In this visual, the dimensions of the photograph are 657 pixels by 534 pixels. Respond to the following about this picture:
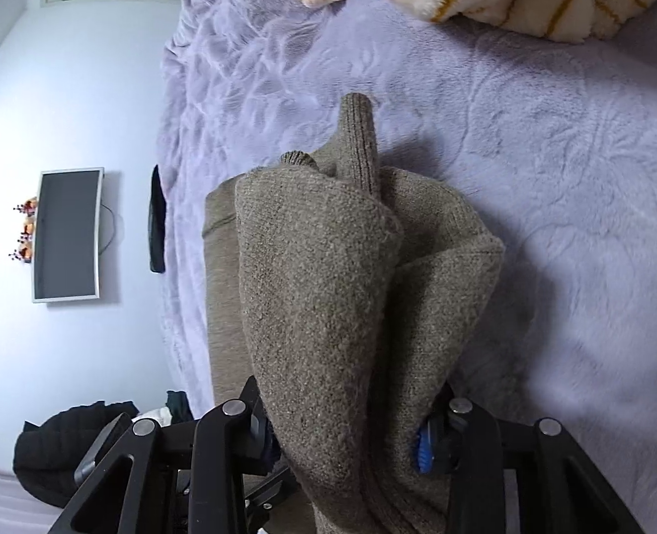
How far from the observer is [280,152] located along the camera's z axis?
23.5cm

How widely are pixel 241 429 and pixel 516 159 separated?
13.0 cm

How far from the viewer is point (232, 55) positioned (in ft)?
1.249

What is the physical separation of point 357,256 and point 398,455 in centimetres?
6.2

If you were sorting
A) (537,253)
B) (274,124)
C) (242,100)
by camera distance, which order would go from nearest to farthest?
(537,253) → (274,124) → (242,100)

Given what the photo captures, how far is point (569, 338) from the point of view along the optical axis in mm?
84

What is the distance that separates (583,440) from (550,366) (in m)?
0.036

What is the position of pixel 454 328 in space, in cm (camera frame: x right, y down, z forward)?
(3.5, 1.7, 8.0)

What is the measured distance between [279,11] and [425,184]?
266mm

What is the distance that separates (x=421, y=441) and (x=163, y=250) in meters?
0.867

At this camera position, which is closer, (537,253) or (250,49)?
(537,253)

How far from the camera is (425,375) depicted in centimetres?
8.0

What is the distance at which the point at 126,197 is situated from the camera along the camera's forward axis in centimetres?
150.6

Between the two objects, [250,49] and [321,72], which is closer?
[321,72]

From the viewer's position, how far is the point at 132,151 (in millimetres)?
1530

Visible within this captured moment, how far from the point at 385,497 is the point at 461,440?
38 millimetres

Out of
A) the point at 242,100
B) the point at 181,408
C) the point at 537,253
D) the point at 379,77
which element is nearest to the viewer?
the point at 537,253

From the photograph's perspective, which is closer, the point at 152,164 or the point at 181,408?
the point at 181,408

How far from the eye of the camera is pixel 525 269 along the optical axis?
97 mm

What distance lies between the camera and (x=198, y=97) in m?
0.484

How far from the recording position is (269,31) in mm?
241

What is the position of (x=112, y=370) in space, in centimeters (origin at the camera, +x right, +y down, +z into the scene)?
(-119.2, 55.7, 132.8)

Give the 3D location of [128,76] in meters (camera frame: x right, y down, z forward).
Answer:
(-1.399, -1.300, 1.490)
